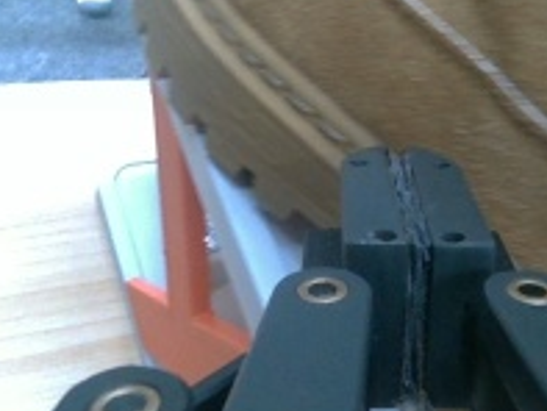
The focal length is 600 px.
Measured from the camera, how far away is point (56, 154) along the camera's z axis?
36.4cm

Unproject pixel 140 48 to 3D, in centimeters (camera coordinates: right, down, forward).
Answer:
(-28.1, -33.9, 135.4)

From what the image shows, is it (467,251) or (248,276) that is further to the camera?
(248,276)

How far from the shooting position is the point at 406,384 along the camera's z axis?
0.086 m

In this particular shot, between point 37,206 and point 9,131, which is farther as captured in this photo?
point 9,131

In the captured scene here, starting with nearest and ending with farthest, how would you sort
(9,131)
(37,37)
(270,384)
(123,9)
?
1. (270,384)
2. (9,131)
3. (37,37)
4. (123,9)

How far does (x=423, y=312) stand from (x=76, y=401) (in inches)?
1.86

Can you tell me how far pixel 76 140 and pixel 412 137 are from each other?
278mm

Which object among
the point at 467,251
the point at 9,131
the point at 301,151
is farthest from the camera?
the point at 9,131

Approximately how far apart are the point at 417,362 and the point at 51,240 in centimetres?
27.8

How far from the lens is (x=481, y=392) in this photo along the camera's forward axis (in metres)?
0.077

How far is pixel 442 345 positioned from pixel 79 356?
0.807 ft

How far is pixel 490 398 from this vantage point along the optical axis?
76 mm

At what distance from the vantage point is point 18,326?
29.9cm

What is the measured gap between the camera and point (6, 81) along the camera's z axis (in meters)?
1.214

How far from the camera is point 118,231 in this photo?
0.329m

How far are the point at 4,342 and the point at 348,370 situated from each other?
0.268m

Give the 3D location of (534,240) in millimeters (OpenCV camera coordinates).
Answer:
(53, 7, 116)

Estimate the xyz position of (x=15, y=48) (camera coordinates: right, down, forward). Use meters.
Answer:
(-0.504, -0.311, 1.271)

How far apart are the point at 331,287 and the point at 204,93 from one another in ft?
0.307

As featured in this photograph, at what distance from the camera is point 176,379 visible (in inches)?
2.60

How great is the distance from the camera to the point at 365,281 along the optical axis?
0.077 meters

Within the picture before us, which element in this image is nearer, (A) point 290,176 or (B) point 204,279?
(A) point 290,176
